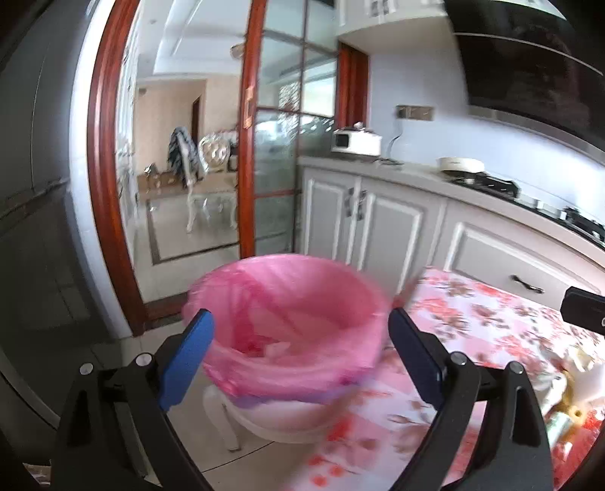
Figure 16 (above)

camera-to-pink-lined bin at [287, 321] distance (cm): 39.5
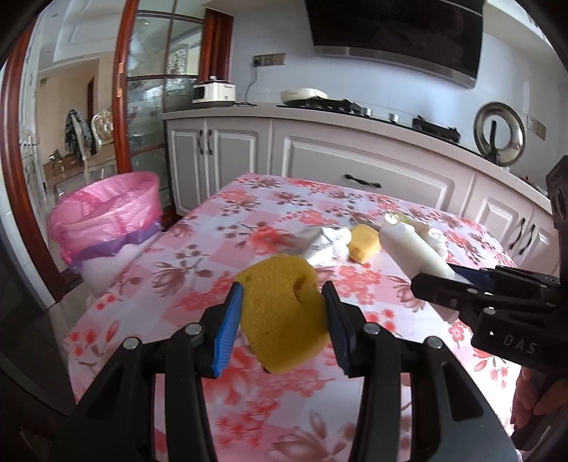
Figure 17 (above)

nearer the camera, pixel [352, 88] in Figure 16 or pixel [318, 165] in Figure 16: pixel [318, 165] in Figure 16
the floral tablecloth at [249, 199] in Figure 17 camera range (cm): 46.3
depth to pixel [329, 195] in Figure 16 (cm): 107.1
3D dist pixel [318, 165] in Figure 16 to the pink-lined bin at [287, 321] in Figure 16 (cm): 85.2
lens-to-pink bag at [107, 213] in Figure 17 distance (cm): 23.7
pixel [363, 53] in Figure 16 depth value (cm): 115.1
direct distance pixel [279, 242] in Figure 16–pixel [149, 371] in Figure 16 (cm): 143.8
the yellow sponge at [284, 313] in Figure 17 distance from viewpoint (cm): 10.5
